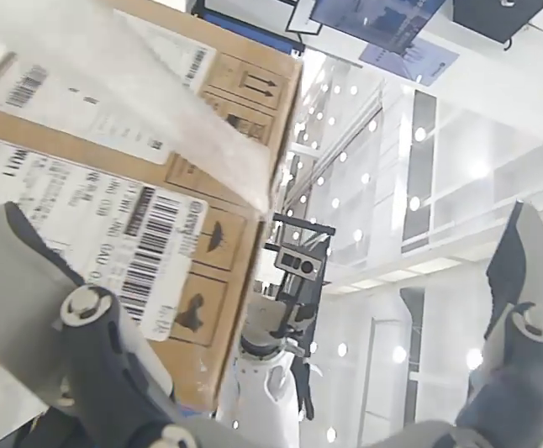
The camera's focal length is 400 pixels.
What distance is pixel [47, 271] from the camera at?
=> 0.09 m.
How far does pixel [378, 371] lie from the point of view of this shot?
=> 6.06 m.
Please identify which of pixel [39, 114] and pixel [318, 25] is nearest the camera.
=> Pixel [39, 114].
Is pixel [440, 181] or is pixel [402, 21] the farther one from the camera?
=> Pixel [440, 181].
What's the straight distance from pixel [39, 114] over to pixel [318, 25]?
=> 3.47 m.
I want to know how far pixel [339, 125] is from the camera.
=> 6.50 m.
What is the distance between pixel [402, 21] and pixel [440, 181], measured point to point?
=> 3.62 m.
